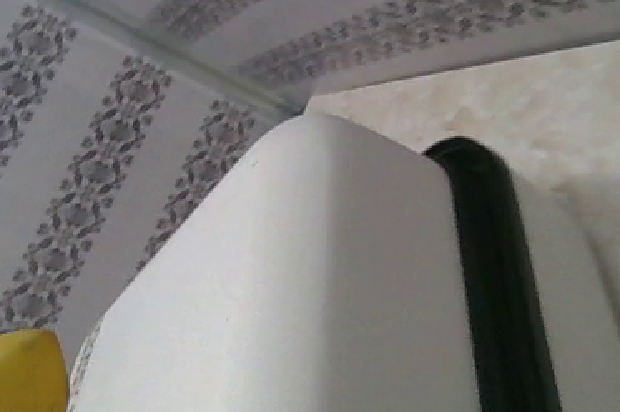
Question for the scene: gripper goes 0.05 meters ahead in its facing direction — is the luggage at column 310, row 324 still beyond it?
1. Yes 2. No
1. Yes
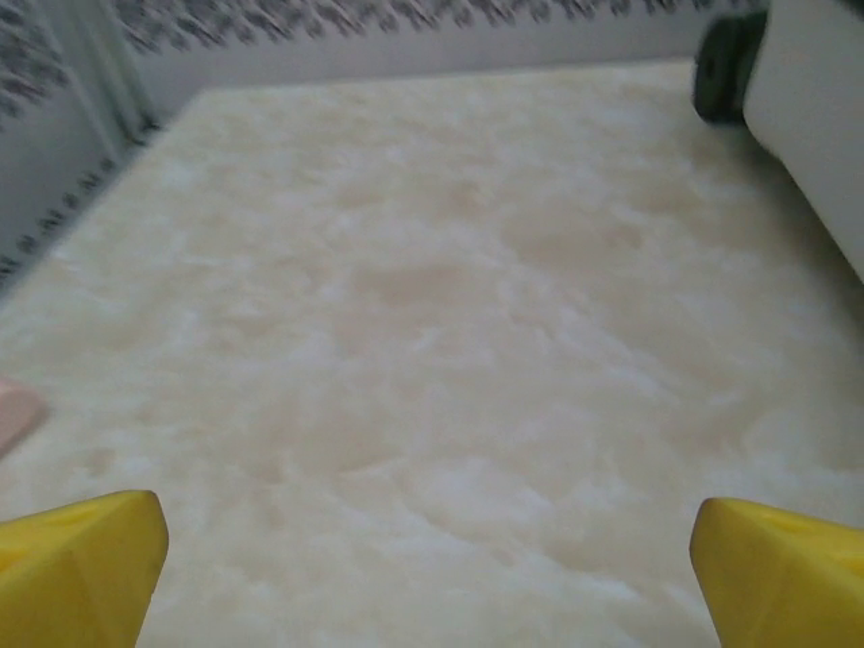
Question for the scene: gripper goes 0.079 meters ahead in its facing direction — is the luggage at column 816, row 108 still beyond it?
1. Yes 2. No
1. Yes
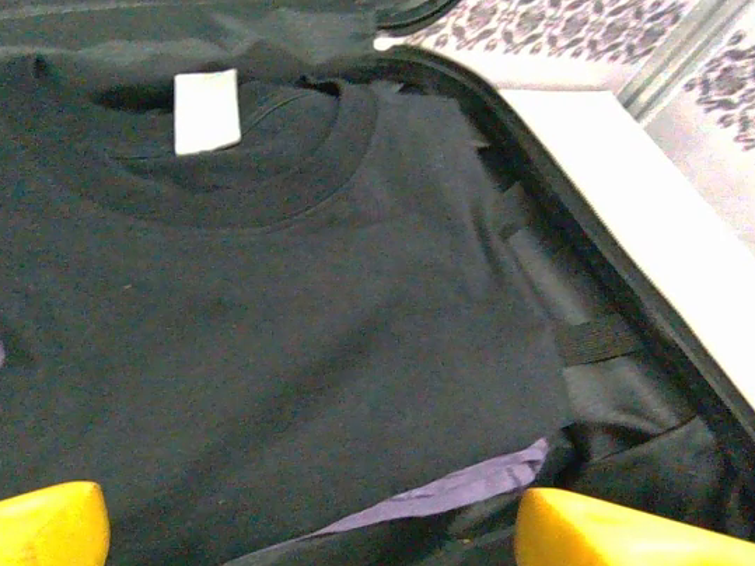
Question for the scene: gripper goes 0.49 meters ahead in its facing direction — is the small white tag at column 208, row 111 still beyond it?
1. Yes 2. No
2. No
